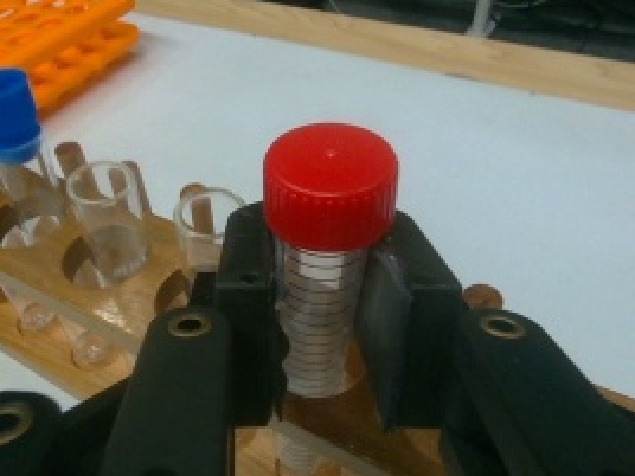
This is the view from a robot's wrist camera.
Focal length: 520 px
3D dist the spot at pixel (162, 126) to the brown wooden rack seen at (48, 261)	19.9 centimeters
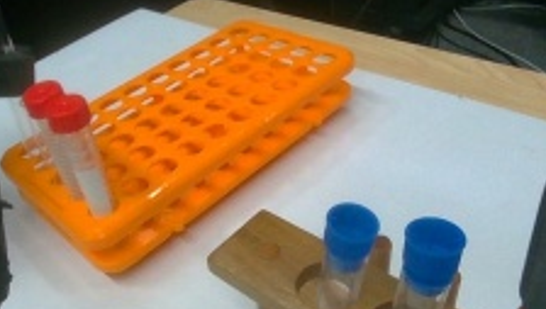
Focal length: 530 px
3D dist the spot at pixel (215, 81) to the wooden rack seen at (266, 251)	21.4 centimeters
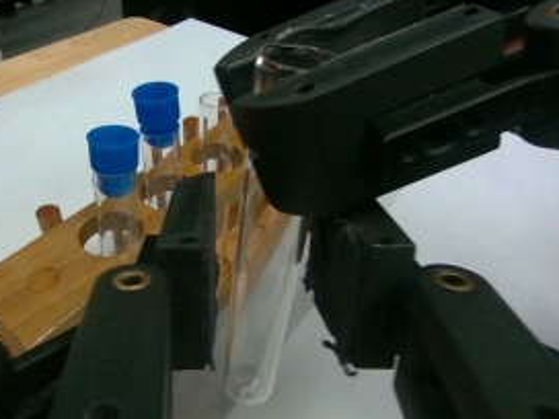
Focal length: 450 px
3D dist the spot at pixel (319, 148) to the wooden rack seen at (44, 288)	10.7 centimeters
